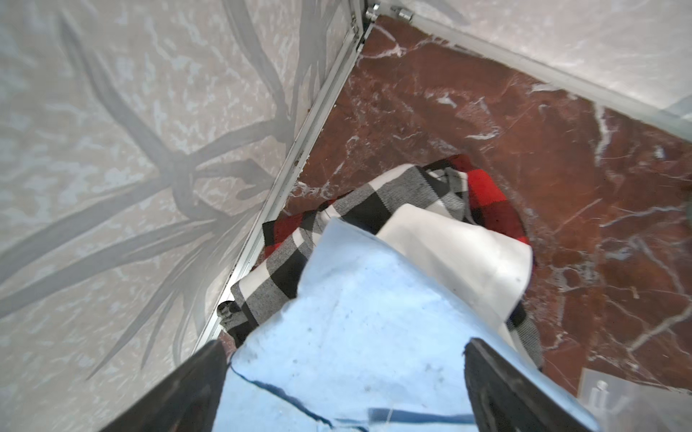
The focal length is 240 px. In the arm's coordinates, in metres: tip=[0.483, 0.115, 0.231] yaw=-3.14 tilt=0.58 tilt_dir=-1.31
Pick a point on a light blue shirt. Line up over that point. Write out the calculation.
Light blue shirt: at (356, 318)
Where the gripper would land: (357, 314)
Error right in the picture ≈ -0.001 m
Error up in the picture ≈ -0.003 m
Picture right, in the arm's axes = (cos(yaw), sin(yaw)) = (cos(-3.14), sin(-3.14)) = (-1.000, -0.002)
Picture up, in the arm's axes = (-sin(yaw), cos(yaw)) = (0.002, -1.000)
Move = error right * picture right + error up * picture up = -0.001 * (-1.000, -0.002) + (-0.003) * (0.002, -1.000) = (0.001, 0.003) m
Target = tip + move = (0.483, 0.115) + (0.001, 0.003) = (0.484, 0.118) m
Distance to move = sqrt(0.001^2 + 0.003^2) = 0.003 m
Lined up before the move (within 0.02 m)? 0.003 < 0.02, so yes
